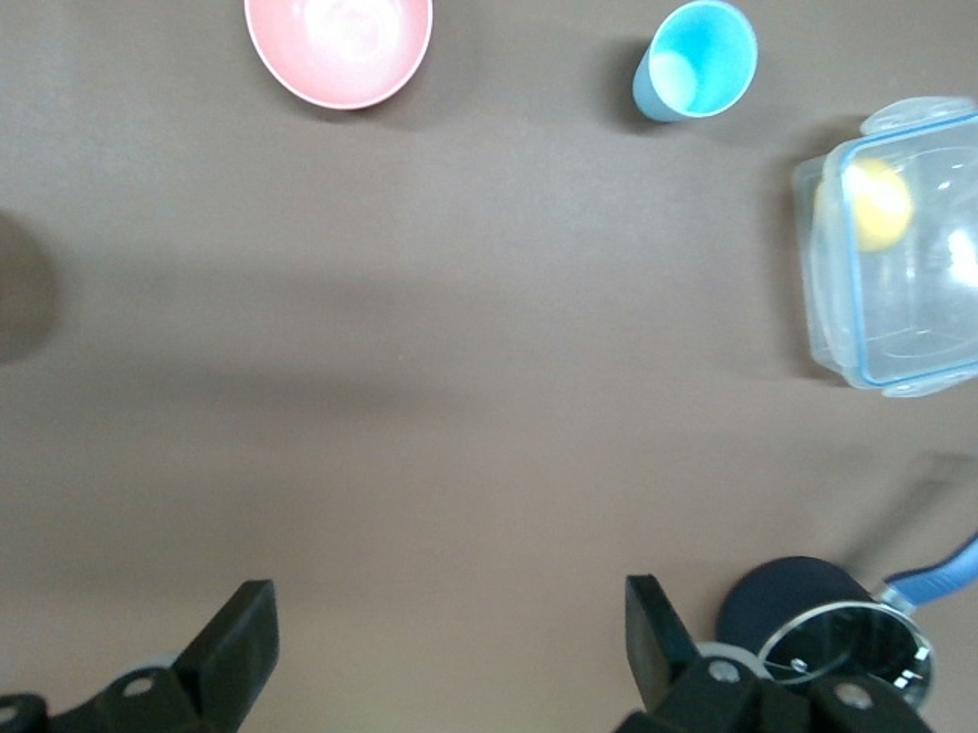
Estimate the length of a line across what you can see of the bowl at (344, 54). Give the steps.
Physical span ≈ 12.3 cm
Edges: (260, 54), (424, 54)
Apparent span = 424 - 260 = 164 px
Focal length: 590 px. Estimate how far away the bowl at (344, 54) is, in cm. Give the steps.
Distance from the camera = focal length × physical span / apparent span = 590 × 12.3 / 164 = 44.2 cm
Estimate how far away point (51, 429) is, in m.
0.54
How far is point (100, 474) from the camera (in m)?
0.55
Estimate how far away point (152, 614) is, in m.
0.59
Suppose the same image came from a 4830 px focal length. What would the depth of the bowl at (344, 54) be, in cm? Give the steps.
Distance from the camera = focal length × physical span / apparent span = 4830 × 12.3 / 164 = 362.2 cm
